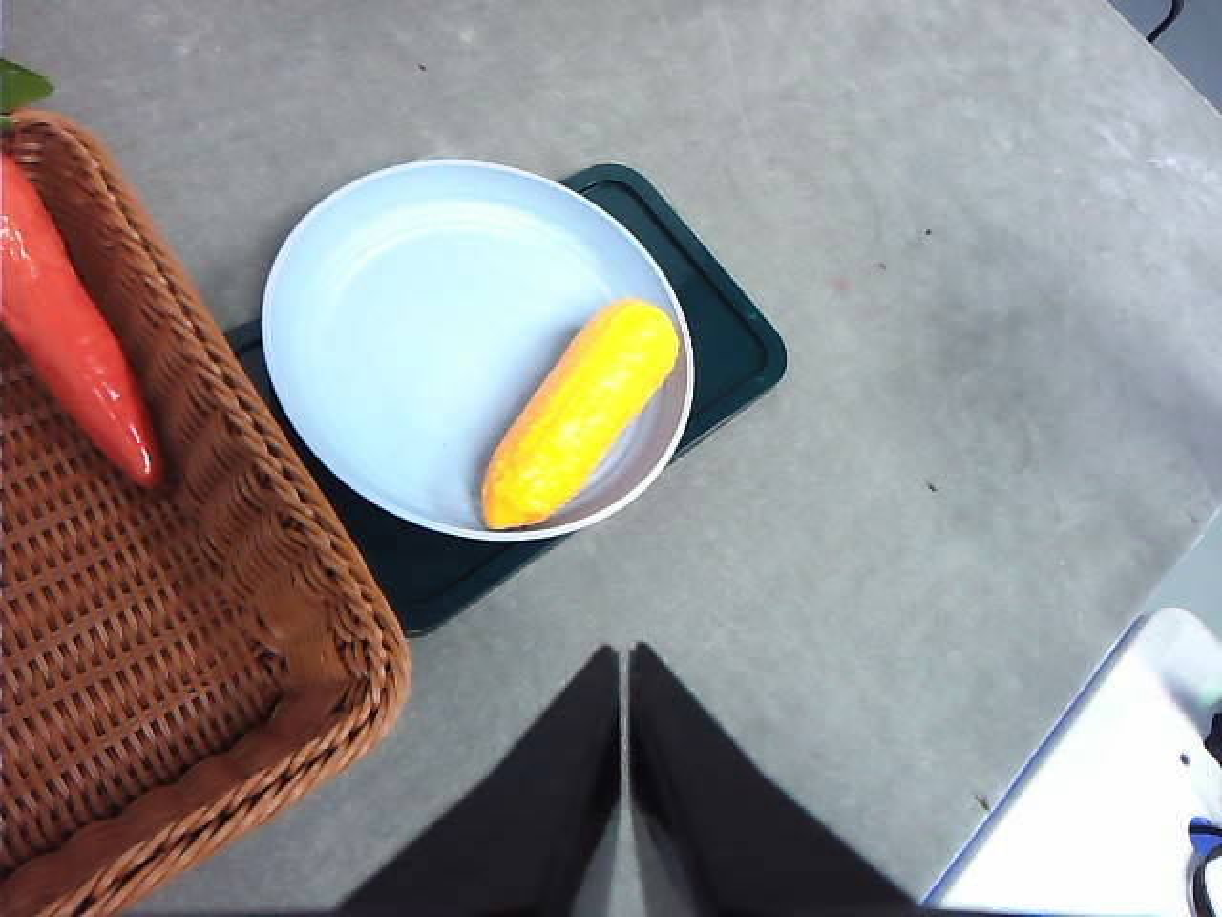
(1) Is the width of the corn at (617, 362) above 3 inches?
Solution: No
(2) How much distance separates the camera from the corn at (617, 362), in inches? A rough figure will do. Say it as you would aloud.
Solution: Sixteen inches
